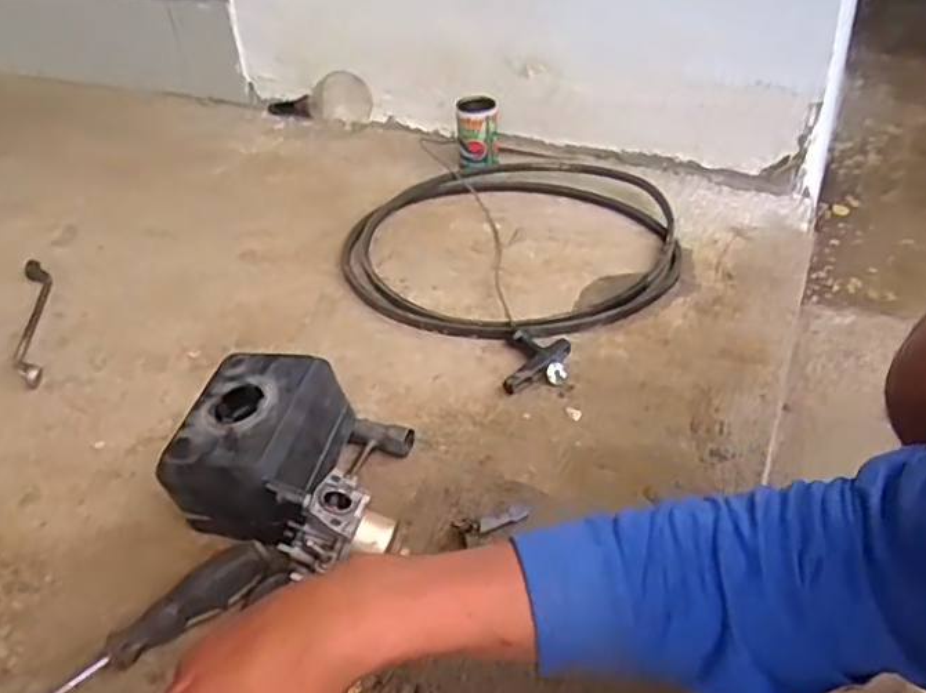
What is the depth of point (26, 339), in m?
0.765
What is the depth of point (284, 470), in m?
0.520
